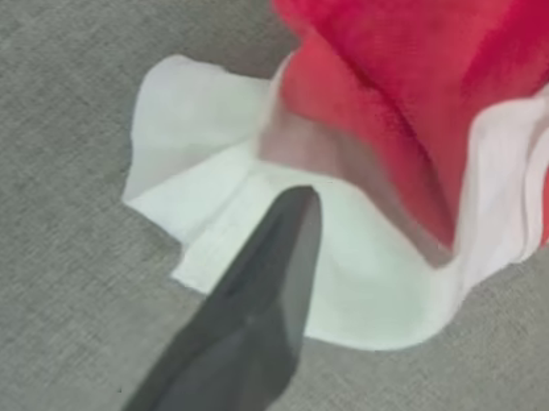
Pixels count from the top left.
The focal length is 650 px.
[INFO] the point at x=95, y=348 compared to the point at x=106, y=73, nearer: the point at x=106, y=73
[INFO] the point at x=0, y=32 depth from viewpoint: 17.9 cm
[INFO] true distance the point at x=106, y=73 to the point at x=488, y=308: 13.9 cm
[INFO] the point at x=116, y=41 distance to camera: 17.8 cm
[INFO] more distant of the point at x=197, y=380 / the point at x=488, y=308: the point at x=488, y=308
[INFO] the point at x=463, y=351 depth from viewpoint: 22.3 cm
